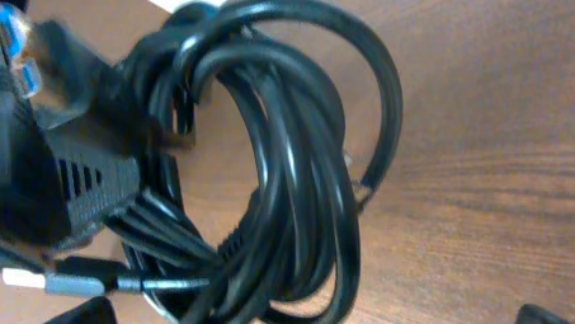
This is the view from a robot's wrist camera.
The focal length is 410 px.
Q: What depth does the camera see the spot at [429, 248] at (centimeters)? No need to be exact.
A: about 23 centimeters
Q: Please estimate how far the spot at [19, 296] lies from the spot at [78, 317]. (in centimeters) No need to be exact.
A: about 82 centimeters
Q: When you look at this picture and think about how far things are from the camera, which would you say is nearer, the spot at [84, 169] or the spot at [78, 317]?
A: the spot at [78, 317]
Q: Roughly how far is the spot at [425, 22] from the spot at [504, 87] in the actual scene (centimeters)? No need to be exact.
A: about 10 centimeters
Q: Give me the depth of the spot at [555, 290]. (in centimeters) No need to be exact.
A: about 17 centimeters
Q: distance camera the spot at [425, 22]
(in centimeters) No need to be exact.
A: about 31 centimeters
